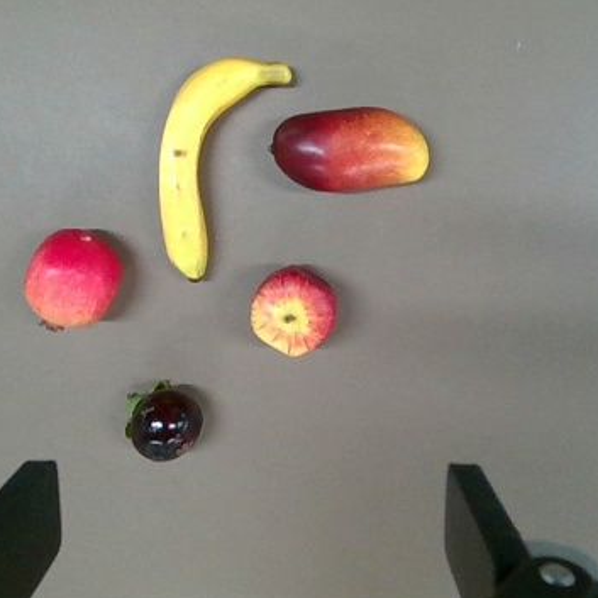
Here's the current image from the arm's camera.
Q1. How far off are the gripper fingertips from the banana at [222, 82]?
A1. 16.1 inches

Q2. Is the dark red fruit at [165, 419] still farther away than 20 inches along the line the tool tip is pointing? (yes/no)
A2. no

Q3. Looking at the image, is the dark red fruit at [165, 419] situated on the gripper's left or right?
A3. left

Q4. How far would the fingers have to move in a straight line to touch the apple at [293, 309]?
A4. 13.5 inches

